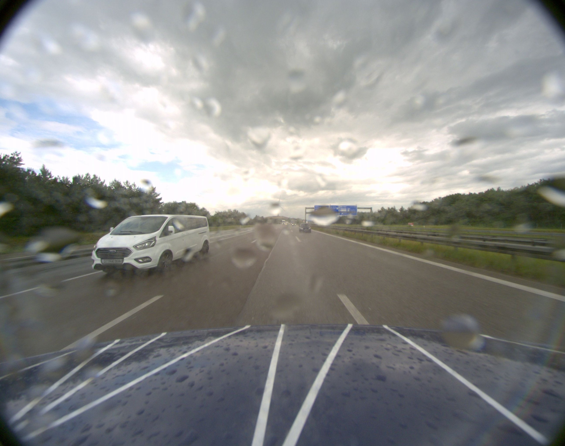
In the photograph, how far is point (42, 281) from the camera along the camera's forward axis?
6229 mm

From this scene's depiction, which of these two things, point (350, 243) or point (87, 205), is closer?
point (350, 243)

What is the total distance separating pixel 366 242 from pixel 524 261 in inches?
366

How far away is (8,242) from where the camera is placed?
1647cm

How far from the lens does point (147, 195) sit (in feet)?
125

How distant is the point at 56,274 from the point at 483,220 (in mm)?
80797

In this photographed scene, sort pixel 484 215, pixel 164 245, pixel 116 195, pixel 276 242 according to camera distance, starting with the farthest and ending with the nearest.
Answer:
pixel 484 215 > pixel 116 195 > pixel 276 242 > pixel 164 245

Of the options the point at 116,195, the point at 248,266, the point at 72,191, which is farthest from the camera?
the point at 116,195

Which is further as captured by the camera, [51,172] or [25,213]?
[51,172]

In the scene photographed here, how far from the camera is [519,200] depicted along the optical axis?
45.3 m

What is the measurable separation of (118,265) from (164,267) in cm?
120

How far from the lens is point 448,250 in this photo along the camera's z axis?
879cm

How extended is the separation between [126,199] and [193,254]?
32053 mm

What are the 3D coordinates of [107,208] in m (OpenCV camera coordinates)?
(-25.24, -2.33, 28.50)

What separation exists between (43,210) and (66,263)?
18.8 metres

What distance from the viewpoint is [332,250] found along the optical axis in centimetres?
1138

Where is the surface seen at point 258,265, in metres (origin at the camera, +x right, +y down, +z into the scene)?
(-1.00, 1.58, 7.84)

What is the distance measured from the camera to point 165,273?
21.6 ft

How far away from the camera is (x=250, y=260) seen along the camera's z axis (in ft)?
29.1

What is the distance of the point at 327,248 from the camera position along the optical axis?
12294 mm

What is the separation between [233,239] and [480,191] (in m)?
88.2

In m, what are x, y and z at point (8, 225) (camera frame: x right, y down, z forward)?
(-24.34, 0.06, 17.55)

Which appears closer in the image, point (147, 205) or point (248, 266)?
point (248, 266)
